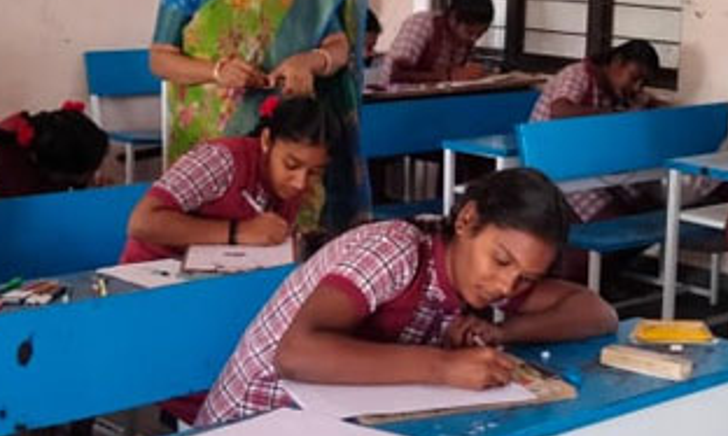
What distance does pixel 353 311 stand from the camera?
2103mm

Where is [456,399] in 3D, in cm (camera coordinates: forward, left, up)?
(199, -12, -24)

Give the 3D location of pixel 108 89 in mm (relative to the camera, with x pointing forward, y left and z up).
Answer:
(6235, 1047, 529)

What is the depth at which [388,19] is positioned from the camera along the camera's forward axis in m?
6.82

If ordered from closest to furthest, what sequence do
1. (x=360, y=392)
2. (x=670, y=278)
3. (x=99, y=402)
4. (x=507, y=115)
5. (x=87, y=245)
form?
(x=360, y=392) < (x=99, y=402) < (x=87, y=245) < (x=670, y=278) < (x=507, y=115)

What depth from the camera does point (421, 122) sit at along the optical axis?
16.6 ft

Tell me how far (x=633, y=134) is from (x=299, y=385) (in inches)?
111

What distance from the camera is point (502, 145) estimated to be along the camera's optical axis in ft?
15.3

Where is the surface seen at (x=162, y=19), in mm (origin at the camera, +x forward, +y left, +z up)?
(3861, 515, 508)

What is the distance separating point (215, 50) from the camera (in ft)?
12.4

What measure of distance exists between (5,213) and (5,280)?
0.14 meters

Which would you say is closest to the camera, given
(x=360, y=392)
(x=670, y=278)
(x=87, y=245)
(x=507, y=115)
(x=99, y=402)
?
(x=360, y=392)

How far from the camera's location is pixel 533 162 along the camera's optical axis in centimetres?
434

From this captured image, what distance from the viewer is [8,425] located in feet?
7.55

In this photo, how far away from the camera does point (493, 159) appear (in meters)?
5.04

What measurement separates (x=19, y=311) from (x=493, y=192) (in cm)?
75

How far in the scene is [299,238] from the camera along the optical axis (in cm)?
309

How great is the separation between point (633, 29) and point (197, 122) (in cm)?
261

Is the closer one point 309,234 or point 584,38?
point 309,234

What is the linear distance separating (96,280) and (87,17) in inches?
149

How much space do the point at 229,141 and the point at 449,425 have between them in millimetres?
1420

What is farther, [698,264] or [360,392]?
[698,264]

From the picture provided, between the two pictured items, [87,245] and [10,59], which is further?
[10,59]
